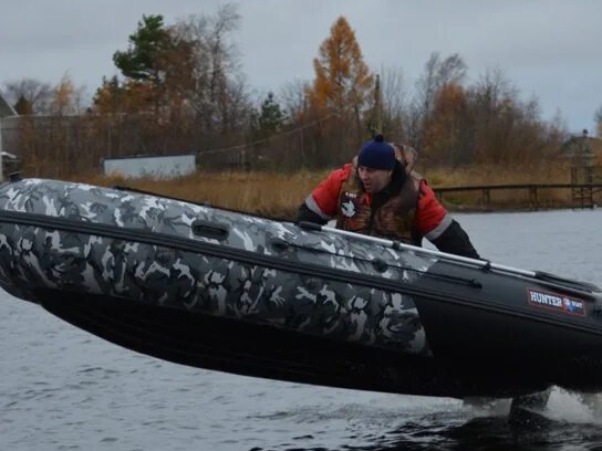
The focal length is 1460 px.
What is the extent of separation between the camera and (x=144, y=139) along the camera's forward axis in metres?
75.8

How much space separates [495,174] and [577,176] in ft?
20.2

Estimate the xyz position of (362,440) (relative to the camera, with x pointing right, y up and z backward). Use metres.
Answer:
(0.40, -1.41, -9.59)

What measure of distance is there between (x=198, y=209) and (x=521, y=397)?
2782 millimetres

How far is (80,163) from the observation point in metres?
56.2

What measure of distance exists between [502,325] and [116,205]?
7.92 feet

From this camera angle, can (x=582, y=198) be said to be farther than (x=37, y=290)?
Yes

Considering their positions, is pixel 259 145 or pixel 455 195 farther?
pixel 259 145

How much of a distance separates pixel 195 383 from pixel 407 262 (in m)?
4.43

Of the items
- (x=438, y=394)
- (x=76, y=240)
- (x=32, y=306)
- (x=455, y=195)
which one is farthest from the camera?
(x=455, y=195)

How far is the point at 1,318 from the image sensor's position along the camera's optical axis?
1881cm

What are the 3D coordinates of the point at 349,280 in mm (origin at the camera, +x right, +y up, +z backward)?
(272, -309, -8271)

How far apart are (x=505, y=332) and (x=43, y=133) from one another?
166 feet

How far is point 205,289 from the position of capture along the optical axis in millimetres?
7999

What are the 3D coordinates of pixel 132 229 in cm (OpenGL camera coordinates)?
(-91, -2, -791)

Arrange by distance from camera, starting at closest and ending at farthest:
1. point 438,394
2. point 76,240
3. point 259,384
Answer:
point 76,240 < point 438,394 < point 259,384

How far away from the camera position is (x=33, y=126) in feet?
196

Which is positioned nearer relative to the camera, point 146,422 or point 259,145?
point 146,422

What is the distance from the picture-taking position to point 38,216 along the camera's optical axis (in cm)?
793

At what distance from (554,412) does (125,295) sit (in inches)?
141

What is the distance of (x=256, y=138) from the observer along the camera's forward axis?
74589 millimetres

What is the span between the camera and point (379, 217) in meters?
9.04

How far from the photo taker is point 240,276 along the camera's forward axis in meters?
8.05
